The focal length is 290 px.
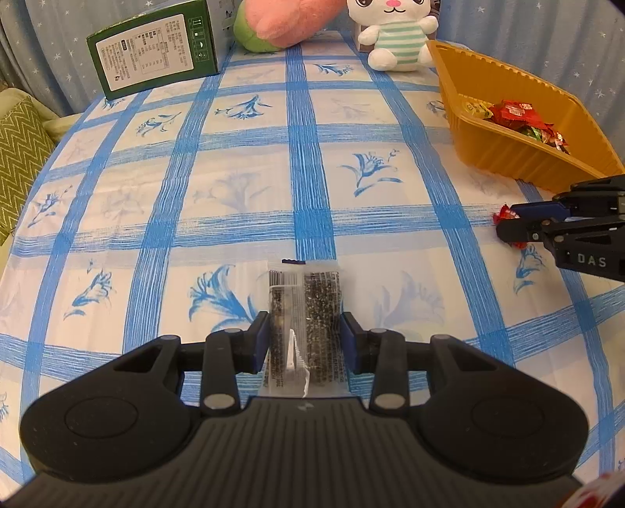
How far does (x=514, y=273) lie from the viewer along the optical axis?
18.8cm

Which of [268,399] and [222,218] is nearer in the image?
[268,399]

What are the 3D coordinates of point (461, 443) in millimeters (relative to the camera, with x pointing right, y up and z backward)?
(31, -39, -42)

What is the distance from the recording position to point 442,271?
0.192 metres

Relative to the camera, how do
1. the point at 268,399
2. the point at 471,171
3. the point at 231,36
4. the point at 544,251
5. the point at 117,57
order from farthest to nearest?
the point at 231,36 → the point at 117,57 → the point at 471,171 → the point at 544,251 → the point at 268,399

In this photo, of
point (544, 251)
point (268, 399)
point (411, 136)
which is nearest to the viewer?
point (268, 399)

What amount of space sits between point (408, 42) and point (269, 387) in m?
0.430

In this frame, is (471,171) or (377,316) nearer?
(377,316)

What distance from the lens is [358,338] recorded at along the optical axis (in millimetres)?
104

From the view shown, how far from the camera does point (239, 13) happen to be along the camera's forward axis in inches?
14.27

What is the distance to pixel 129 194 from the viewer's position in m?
0.238

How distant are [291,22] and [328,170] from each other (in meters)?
0.289

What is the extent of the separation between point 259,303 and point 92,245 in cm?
16.5

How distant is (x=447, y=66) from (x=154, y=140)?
1.252ft

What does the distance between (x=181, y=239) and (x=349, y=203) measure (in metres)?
0.133

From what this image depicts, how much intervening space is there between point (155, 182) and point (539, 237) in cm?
32.4

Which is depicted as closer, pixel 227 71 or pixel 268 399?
pixel 268 399

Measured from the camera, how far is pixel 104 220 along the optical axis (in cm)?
22.2

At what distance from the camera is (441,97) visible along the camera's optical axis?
0.322m

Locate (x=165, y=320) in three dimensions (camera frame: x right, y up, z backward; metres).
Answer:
(-0.094, -0.049, -0.175)

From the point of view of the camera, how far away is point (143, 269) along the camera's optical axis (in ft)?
0.643

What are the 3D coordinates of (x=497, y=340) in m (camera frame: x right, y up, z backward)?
(0.132, -0.064, -0.161)

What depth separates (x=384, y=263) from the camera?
19.7cm
